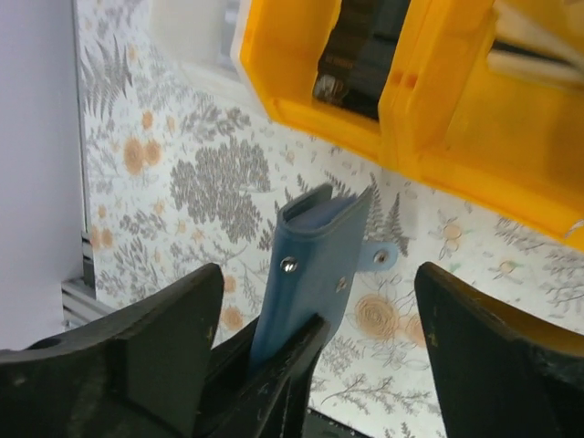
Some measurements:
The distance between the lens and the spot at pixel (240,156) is 0.40 m.
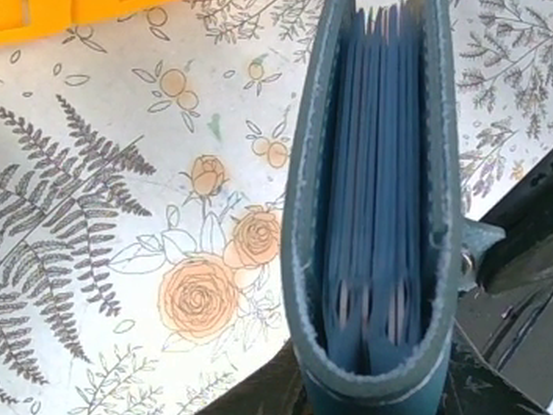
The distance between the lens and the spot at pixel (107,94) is 0.30 m.
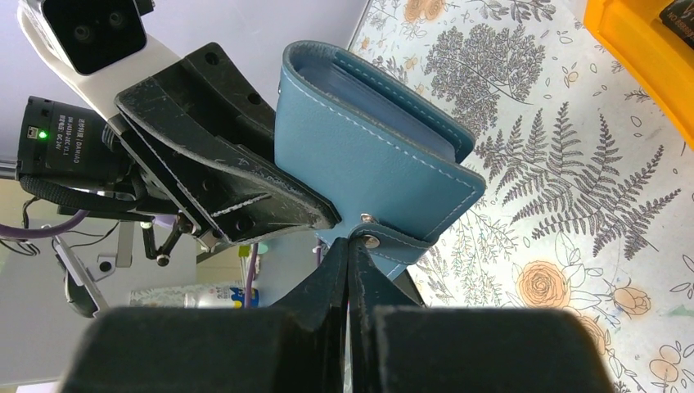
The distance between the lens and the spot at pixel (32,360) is 1.75 m.
